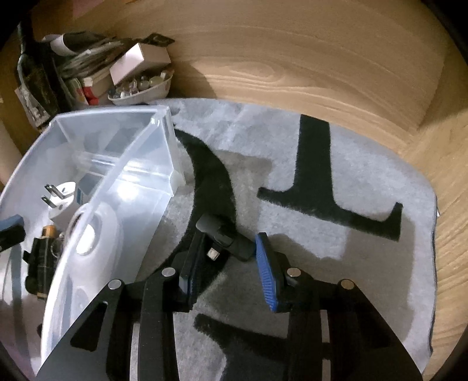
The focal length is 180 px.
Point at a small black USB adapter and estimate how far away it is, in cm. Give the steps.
Location: (236, 246)
Endpoints: (199, 219), (244, 261)
Apparent size = √((244 − 199)² + (261 − 219)²) = 62 px
Actual size ≈ 4.2 cm
Distance = focal length × actual size ÷ apparent size = 180 × 4.2 ÷ 62 = 12.2 cm
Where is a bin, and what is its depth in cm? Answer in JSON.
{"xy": [117, 117], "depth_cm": 10.4}
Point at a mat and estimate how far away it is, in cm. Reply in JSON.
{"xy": [365, 163], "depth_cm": 16.4}
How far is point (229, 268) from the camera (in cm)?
11.5
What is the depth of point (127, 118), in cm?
10.3
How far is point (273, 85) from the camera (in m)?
0.224
